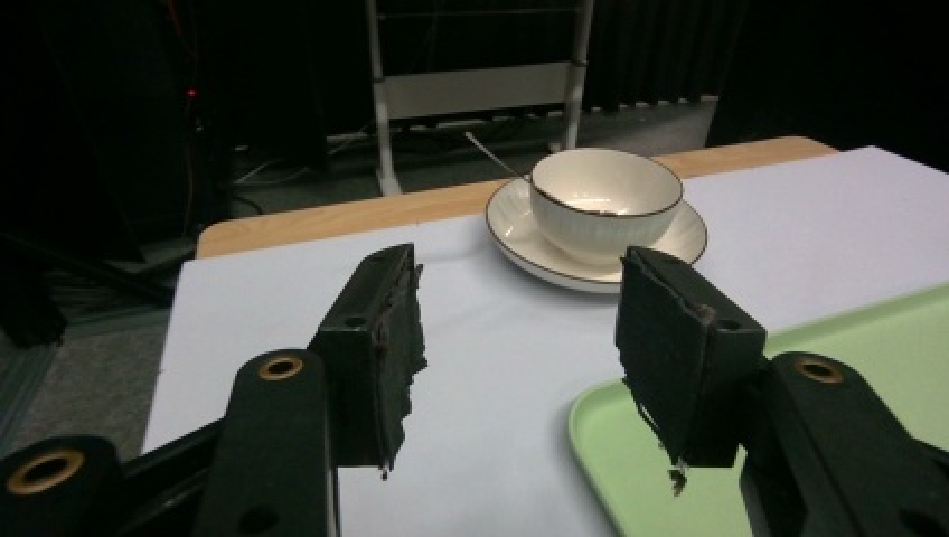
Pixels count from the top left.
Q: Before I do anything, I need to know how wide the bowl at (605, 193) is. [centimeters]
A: 11.2 centimeters wide.
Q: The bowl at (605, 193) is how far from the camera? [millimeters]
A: 417 millimeters or so.
